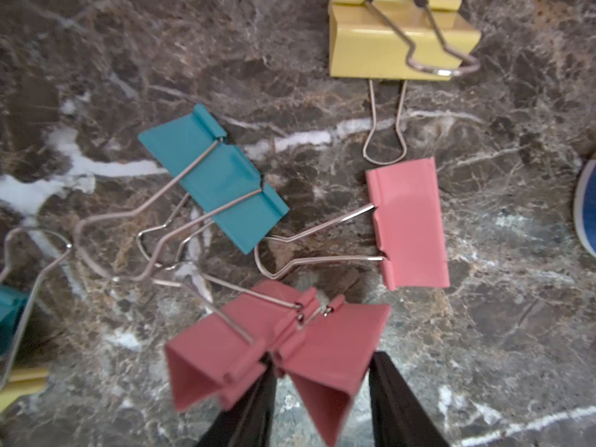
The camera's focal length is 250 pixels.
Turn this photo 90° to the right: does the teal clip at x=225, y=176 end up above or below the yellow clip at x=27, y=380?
below

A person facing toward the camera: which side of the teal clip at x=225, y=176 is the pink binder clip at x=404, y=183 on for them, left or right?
left

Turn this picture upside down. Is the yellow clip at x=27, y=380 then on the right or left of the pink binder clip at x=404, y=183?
right

